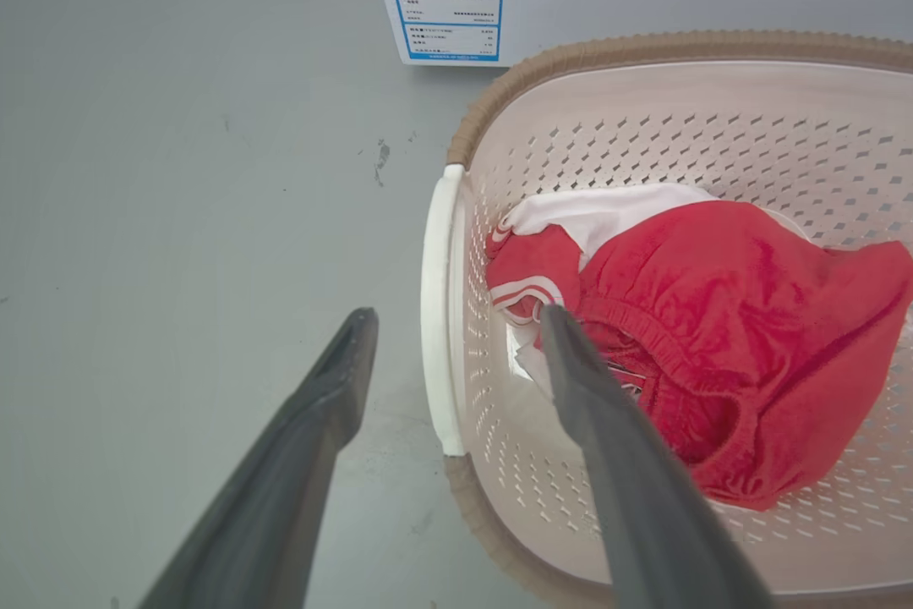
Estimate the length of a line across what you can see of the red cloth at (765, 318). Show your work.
True size ≈ 17.6 cm
Opposite edges: (683, 207), (852, 435)
Size in the image = √((852 − 683)² + (435 − 207)²) = 284 px
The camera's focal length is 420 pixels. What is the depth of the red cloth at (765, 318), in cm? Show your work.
Distance = focal length × true size ÷ size in the image = 420 × 17.6 ÷ 284 = 26.0 cm
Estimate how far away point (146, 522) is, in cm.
33.2
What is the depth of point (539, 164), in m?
0.26
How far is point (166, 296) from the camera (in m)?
0.36
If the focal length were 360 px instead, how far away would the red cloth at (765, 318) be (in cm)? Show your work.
Distance = focal length × true size ÷ size in the image = 360 × 17.6 ÷ 284 = 22.3 cm
